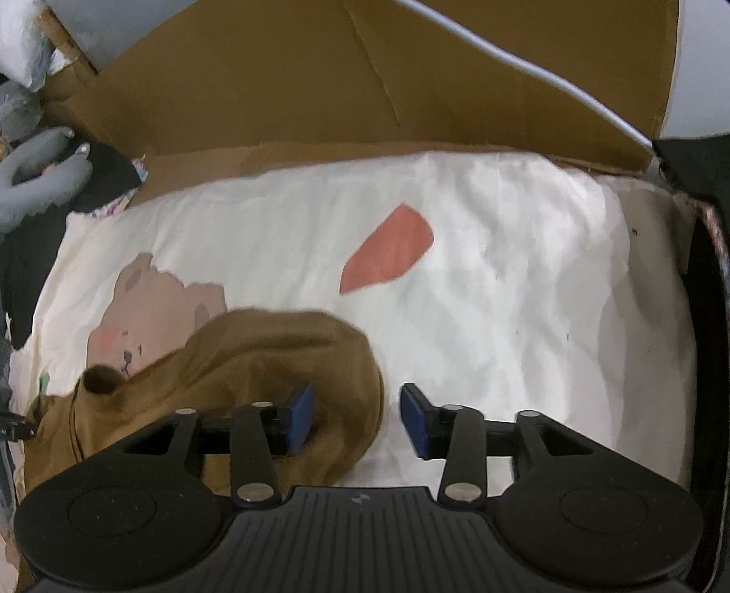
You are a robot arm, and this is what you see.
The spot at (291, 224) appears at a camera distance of 12 inches.
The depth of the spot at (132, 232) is 16 inches.
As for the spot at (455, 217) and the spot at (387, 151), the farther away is the spot at (387, 151).
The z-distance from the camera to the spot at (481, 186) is 9 inches.
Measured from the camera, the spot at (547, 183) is 8 inches away.
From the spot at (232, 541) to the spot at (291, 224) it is 11 inches.
